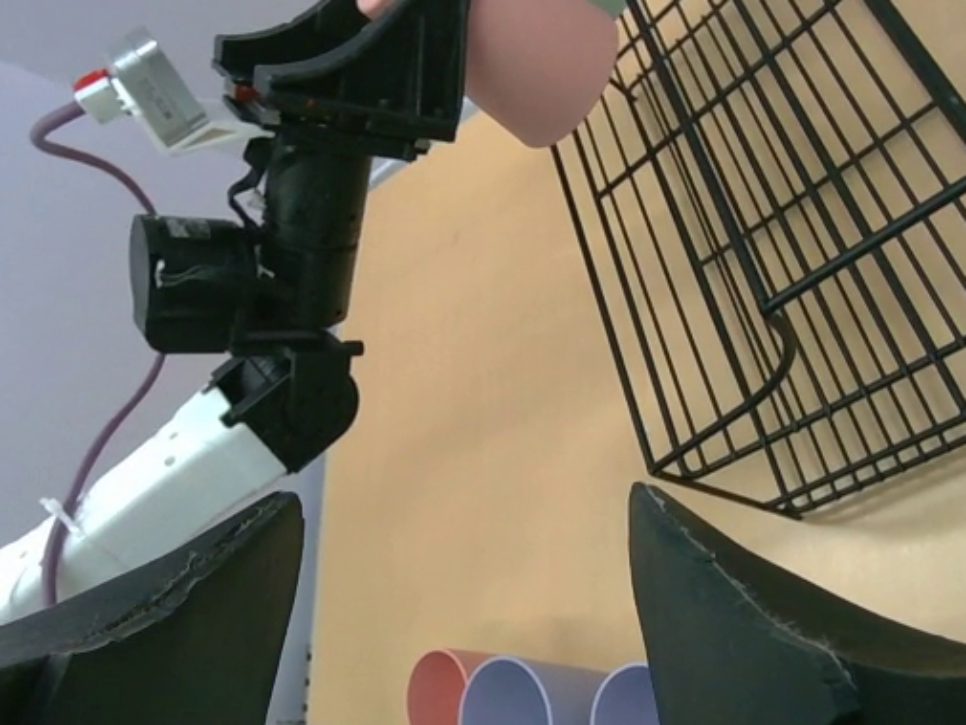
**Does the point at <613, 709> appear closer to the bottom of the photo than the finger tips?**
yes

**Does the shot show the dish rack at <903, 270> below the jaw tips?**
no

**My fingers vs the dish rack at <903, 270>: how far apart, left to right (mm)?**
right by 272 millimeters

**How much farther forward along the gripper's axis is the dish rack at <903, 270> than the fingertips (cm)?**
about 29.5 centimeters

